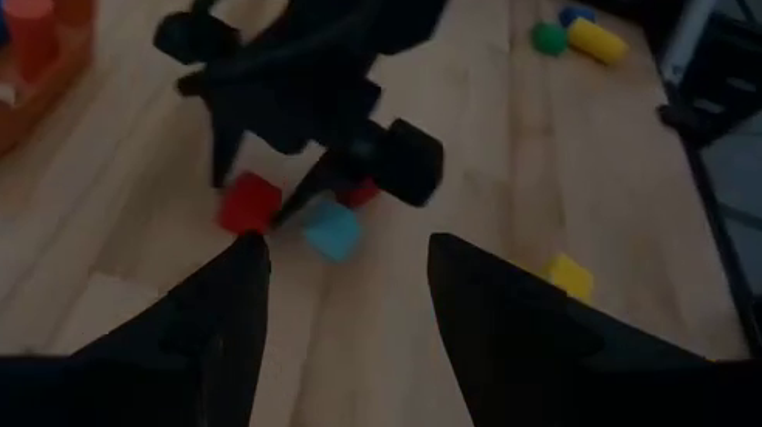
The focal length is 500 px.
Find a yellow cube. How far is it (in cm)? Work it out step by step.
Position in the image: (570, 276)
Edge pixels: (550, 263), (592, 291)
Apparent size = √((592 - 550)² + (291 - 263)²) = 50 px
Physical size ≈ 3.4 cm
Depth = focal length × physical size / apparent size = 500 × 3.4 / 50 = 34.0 cm
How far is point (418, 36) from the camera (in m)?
0.20
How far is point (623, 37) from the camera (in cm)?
62.0
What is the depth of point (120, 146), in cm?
35.1
